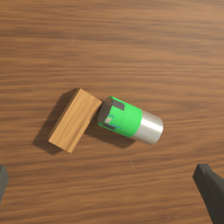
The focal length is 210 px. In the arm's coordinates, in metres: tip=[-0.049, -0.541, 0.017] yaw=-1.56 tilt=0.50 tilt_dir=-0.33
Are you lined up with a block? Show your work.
Block: pixel (74, 120)
Where the gripper would land: (74, 121)
Error right in the picture ≈ 0.000 m
Error up in the picture ≈ 0.002 m
Picture right, in the arm's axes = (cos(yaw), sin(yaw)) = (cos(-1.56), sin(-1.56)) = (0.011, -1.000)
Picture up, in the arm's axes = (-sin(yaw), cos(yaw)) = (1.000, 0.011)
Move = error right × picture right + error up × picture up = 0.000 × (0.011, -1.000) + 0.002 × (1.000, 0.011) = (0.002, 0.000) m
Goal = tip + move = (-0.049, -0.541) + (0.002, 0.000) = (-0.047, -0.541) m
Length of the move = √(0.002² + 0.000²) = 0.002 m
Lined up (within 0.02 m)? 0.002 < 0.02, so yes
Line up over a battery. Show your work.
Battery: pixel (130, 121)
Where the gripper would land: (74, 121)
Error right in the picture ≈ 0.054 m
Error up in the picture ≈ 0.000 m
Picture right, in the arm's axes = (cos(yaw), sin(yaw)) = (cos(-1.56), sin(-1.56)) = (0.011, -1.000)
Picture up, in the arm's axes = (-sin(yaw), cos(yaw)) = (1.000, 0.011)
Move = error right × picture right + error up × picture up = 0.054 × (0.011, -1.000) + 0.000 × (1.000, 0.011) = (0.001, -0.054) m
Goal = tip + move = (-0.049, -0.541) + (0.001, -0.054) = (-0.048, -0.595) m
Length of the move = √(0.001² + (-0.054)²) = 0.054 m
Already lined up (within 0.02 m)? 0.054 ≥ 0.02, so no
